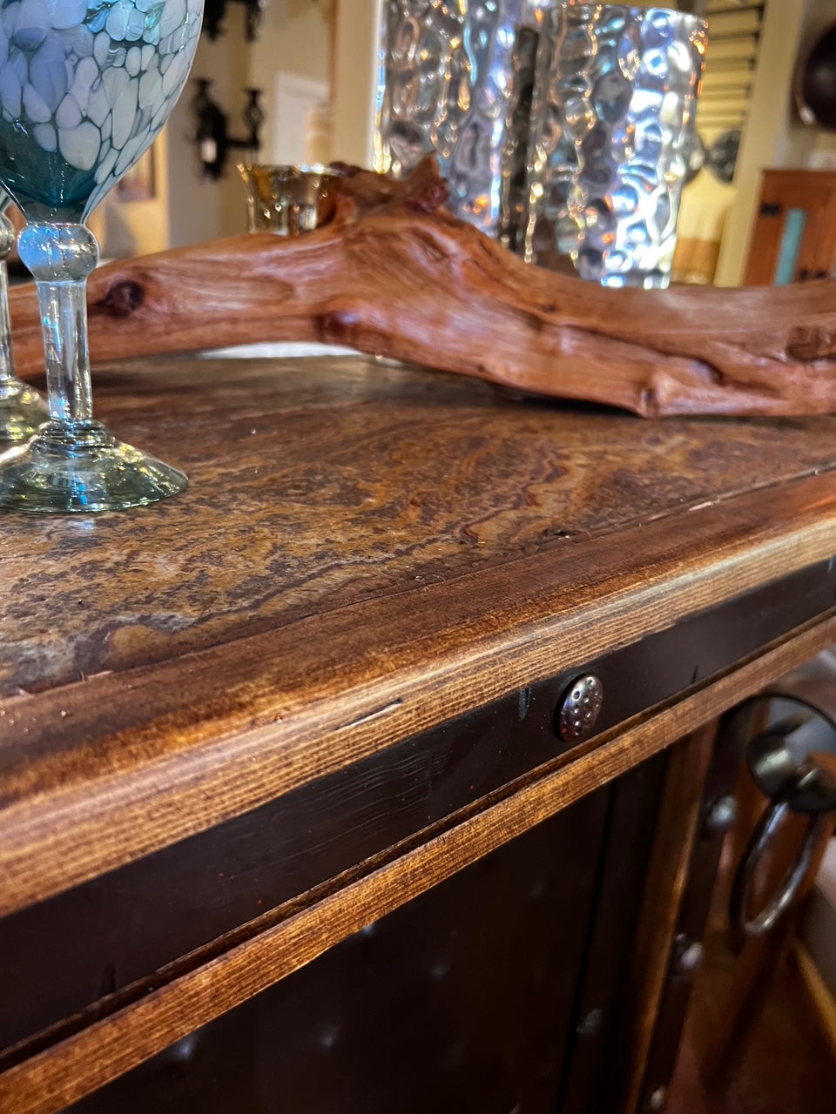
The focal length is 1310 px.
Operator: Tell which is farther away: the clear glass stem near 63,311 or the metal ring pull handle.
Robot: the metal ring pull handle
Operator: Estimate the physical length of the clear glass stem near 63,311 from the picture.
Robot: 3.0 inches
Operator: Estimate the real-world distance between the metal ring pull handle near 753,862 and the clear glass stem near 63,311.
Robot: 16.6 inches
